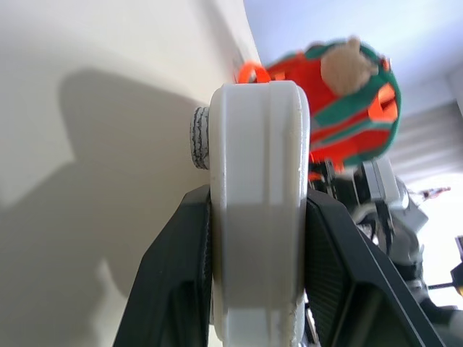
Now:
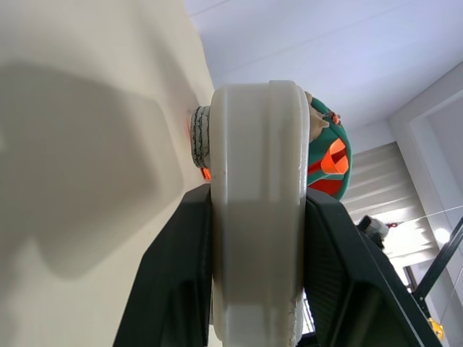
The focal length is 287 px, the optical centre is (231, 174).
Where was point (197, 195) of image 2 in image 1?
on the gripper
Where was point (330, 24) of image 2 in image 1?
out of view
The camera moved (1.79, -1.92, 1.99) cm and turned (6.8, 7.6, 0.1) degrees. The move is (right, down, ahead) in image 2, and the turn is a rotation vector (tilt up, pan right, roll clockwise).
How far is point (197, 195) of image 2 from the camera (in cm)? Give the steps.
In image 1: it moves with the camera, so can't triangulate
Depth by eye ≈ 7.9 cm
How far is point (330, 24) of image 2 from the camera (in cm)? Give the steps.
In image 1: out of view, so can't triangulate
Depth by eye ≈ 90.2 cm
